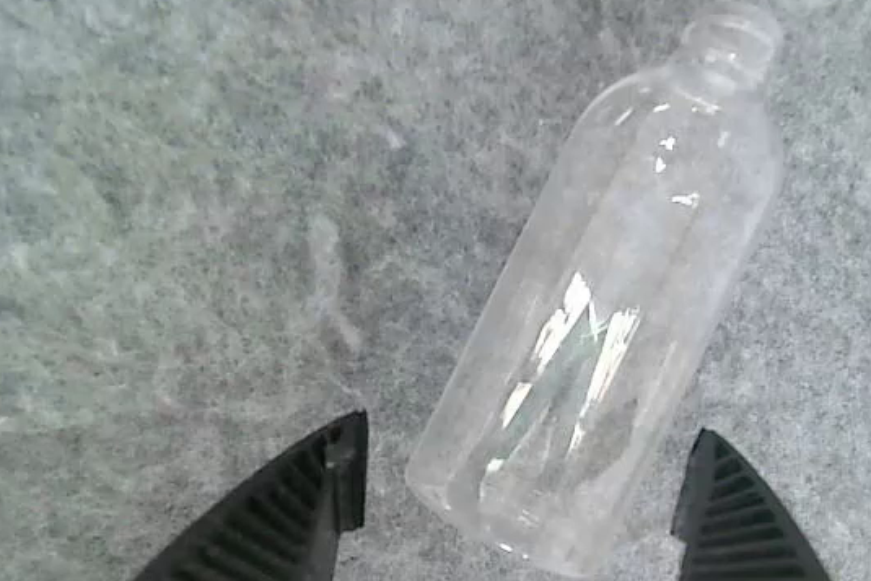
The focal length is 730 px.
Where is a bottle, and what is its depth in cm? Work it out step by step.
Pixel: (585, 349)
Edge pixels: (493, 542), (743, 5)
Span in pixels = √((743 − 493)² + (542 − 5)²) = 592 px
Physical span ≈ 13.9 cm
Distance = focal length × physical span / span in pixels = 730 × 13.9 / 592 = 17.1 cm
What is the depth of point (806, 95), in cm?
18.3
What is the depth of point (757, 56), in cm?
17.6
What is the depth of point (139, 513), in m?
0.15
